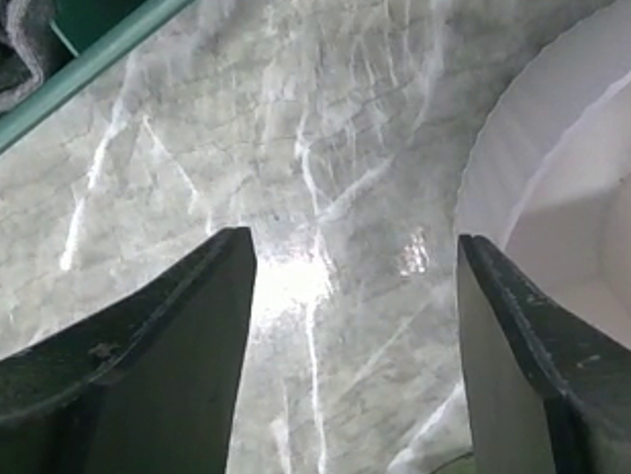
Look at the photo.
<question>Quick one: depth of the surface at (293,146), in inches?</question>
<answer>That's 9.6in.</answer>
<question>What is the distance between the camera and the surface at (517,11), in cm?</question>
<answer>It's about 22.4cm away.</answer>
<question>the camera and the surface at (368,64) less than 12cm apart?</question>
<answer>no</answer>
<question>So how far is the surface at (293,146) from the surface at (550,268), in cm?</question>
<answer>Approximately 8.7cm.</answer>
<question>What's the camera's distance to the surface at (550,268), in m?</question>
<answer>0.243m or so.</answer>
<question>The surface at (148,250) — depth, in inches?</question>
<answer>Its depth is about 10.2in.</answer>
